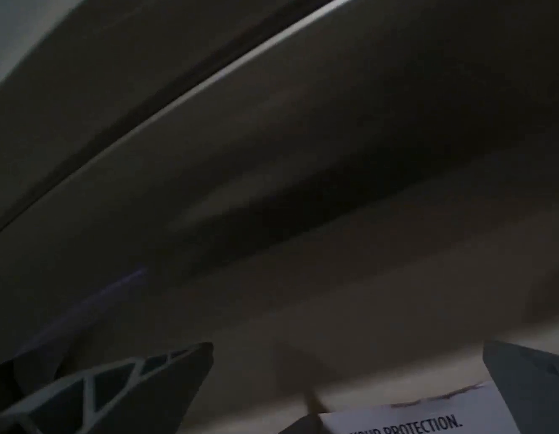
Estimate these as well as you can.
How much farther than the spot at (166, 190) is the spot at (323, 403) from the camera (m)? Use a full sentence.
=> Compared with the spot at (166, 190), the spot at (323, 403) is farther from the lens by 0.045 m.
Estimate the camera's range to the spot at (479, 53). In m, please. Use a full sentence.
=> The distance between the lens and the spot at (479, 53) is 0.060 m.
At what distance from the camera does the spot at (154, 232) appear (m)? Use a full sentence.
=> The range from the camera to the spot at (154, 232) is 0.094 m.
